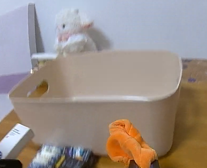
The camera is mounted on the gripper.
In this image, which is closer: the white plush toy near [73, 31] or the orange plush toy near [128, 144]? The orange plush toy.
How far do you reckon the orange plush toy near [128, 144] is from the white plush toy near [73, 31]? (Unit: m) 0.584 m.
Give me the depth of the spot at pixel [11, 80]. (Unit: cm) 87.5 cm.
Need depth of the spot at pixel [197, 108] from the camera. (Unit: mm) 379 mm.
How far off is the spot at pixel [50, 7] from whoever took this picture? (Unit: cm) 76.0 cm.
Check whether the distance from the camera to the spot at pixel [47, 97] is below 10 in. Nope.
